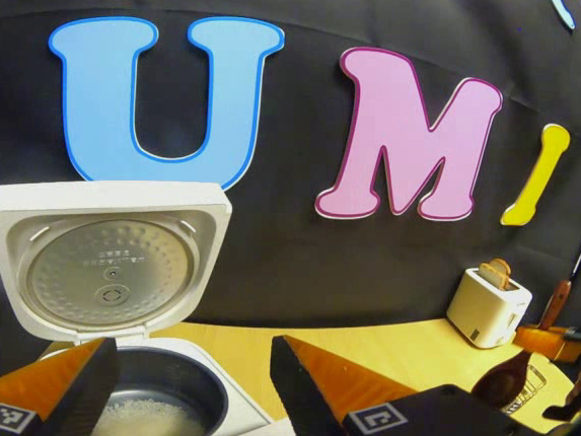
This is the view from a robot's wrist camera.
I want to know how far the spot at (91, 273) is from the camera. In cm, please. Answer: roughly 28.7 centimeters
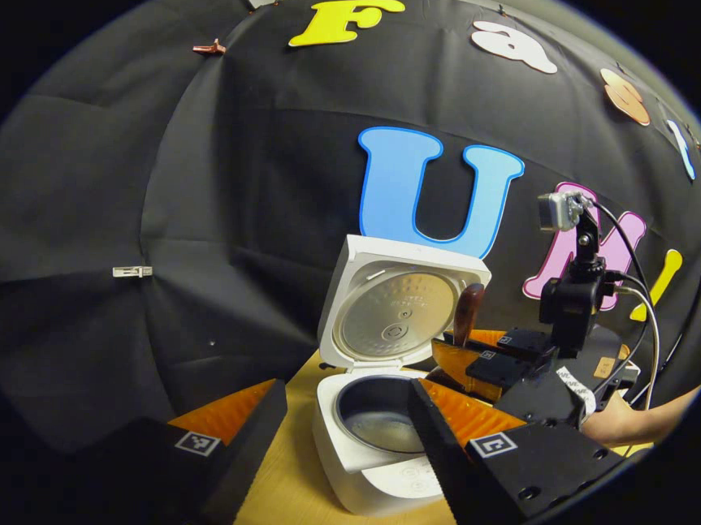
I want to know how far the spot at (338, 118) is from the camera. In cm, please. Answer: roughly 45.9 centimeters
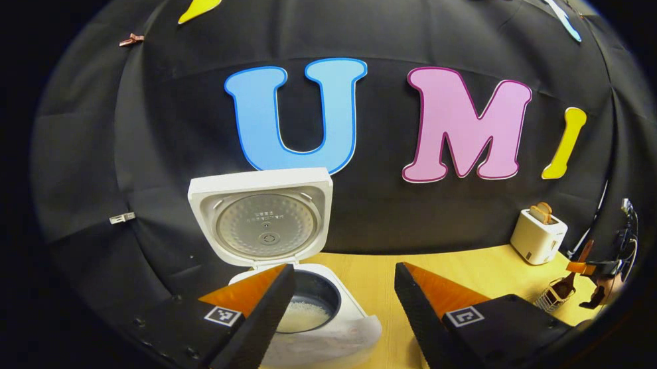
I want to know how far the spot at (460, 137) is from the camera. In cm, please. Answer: roughly 41.1 centimeters
